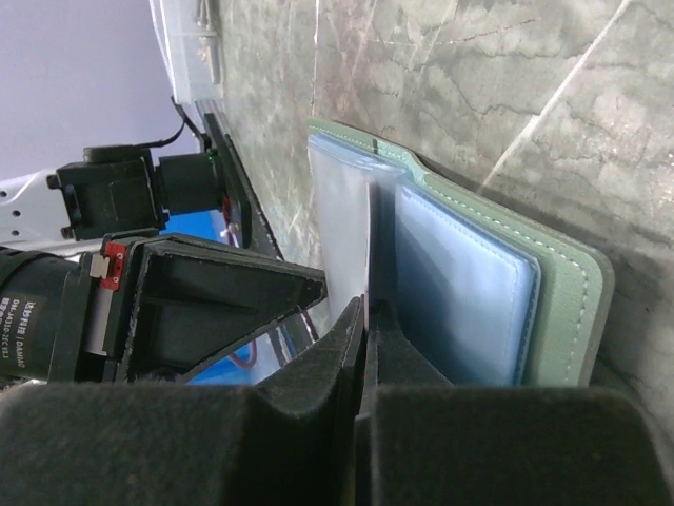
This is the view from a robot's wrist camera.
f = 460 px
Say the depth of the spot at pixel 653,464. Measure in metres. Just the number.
0.028
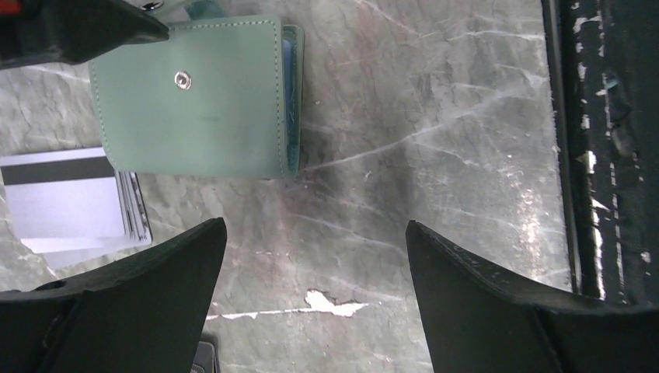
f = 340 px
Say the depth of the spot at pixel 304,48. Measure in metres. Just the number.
0.170
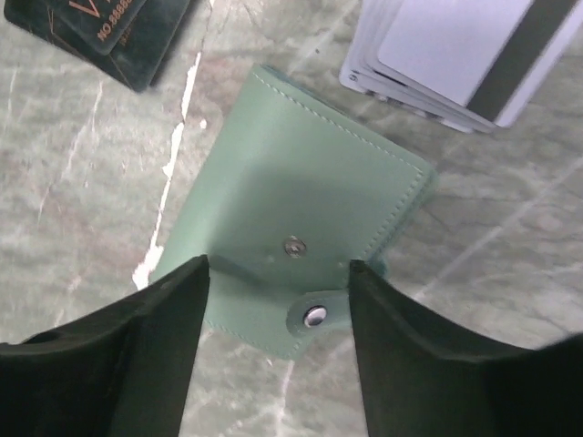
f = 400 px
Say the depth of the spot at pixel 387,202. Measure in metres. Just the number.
0.139
